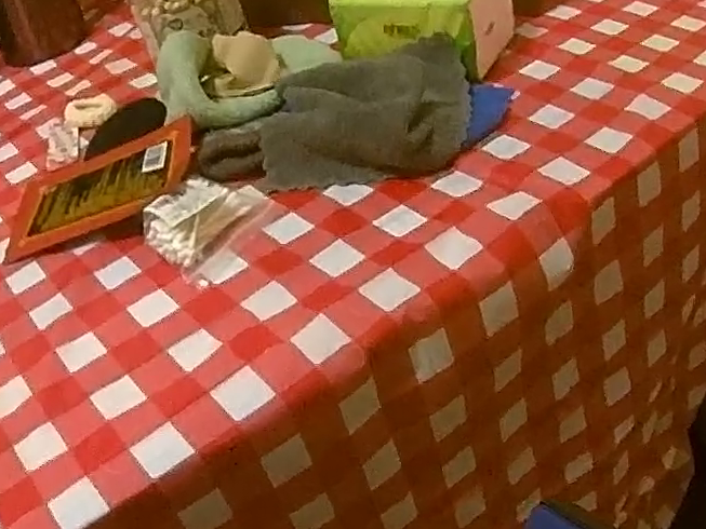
- Give an estimate of the overall length of the grey plush cloth at pixel column 380, row 117. [mm]
= 220
- How far is the grey plush cloth at pixel column 380, row 117 from where the picture was taken in mm?
= 551
